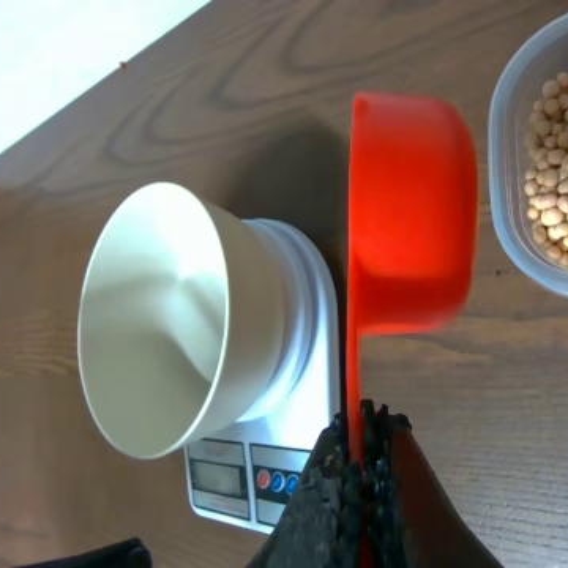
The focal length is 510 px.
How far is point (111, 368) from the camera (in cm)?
36.3
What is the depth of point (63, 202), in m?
0.646
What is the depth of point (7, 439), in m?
0.676
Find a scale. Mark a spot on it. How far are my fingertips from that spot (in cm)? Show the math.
Where the fingertips would meet: pixel (349, 469), depth ~ 9.5 cm
Scale: pixel (248, 459), depth ~ 36.0 cm
Ahead = object depth - fingertip depth = 36.0 - 9.5 = 26.5 cm
Right of the fingertips ~ -7.2 cm
Down from the fingertips ~ 9.1 cm
Straight-line distance = sqrt(ahead**2 + right**2 + down**2) = sqrt(26.5**2 + (-7.2)**2 + 9.1**2) = 28.9 cm
